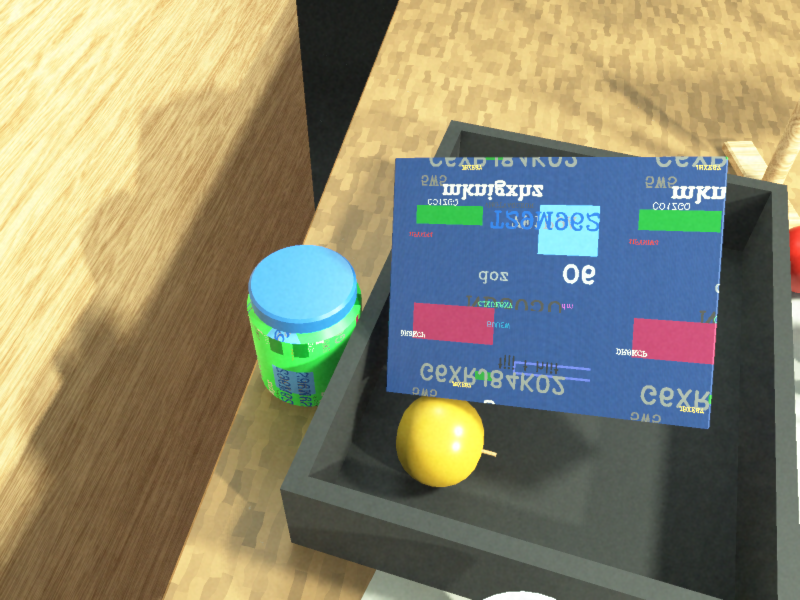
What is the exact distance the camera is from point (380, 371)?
1.998 ft

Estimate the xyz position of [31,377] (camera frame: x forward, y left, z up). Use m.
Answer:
(0.733, 0.352, -0.074)

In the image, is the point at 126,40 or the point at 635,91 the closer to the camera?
the point at 126,40

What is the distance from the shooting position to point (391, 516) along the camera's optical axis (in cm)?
45.2

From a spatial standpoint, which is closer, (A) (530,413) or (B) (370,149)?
(A) (530,413)

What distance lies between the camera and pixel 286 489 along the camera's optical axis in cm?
46.3

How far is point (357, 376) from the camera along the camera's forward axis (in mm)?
535

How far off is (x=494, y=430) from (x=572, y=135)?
394 mm

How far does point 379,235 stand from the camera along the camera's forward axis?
72.3cm

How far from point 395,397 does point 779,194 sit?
371 mm

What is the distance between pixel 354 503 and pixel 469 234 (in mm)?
185

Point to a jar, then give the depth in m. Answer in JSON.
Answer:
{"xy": [302, 319], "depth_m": 0.518}

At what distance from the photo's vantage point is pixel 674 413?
0.46m

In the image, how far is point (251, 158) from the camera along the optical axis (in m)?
1.26

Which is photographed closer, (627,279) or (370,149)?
(627,279)

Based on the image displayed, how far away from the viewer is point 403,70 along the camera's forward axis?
3.000 feet

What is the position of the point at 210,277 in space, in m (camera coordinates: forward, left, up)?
(1.159, 0.286, 0.034)

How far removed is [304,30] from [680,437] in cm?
228.5
